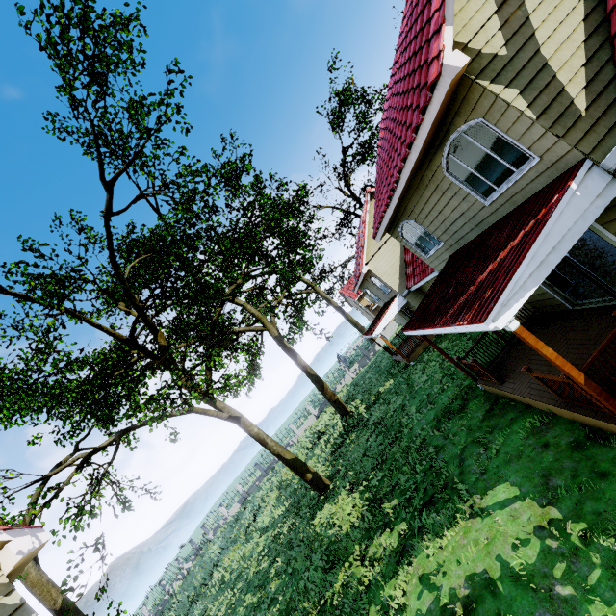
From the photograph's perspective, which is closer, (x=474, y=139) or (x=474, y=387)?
(x=474, y=139)

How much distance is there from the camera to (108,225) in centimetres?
1404

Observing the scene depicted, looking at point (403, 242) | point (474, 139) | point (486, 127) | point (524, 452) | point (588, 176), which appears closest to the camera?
point (588, 176)

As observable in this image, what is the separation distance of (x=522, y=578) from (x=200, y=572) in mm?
31693

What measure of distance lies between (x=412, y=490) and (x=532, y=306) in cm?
693

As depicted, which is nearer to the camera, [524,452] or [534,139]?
[534,139]

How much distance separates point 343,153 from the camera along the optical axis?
2911 centimetres

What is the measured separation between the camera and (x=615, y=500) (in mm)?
4680

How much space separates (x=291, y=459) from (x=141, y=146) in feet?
52.9

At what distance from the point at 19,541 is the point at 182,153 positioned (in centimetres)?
1374

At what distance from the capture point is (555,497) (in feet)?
18.0

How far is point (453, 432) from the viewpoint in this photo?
32.3 ft

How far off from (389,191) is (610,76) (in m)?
5.06

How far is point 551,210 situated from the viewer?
502 cm

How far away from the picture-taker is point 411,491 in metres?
9.30

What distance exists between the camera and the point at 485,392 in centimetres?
1000

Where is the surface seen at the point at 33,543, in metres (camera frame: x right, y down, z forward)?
(-4.10, 3.51, 4.60)

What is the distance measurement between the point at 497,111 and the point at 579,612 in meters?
7.67

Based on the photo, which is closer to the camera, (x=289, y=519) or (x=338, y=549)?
(x=338, y=549)

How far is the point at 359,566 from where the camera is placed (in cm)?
890

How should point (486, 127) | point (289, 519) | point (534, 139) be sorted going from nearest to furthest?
point (534, 139), point (486, 127), point (289, 519)

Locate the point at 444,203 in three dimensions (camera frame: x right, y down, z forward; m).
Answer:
(3.87, -2.97, 8.75)

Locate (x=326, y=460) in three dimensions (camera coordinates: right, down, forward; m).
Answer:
(1.22, 9.93, 20.05)
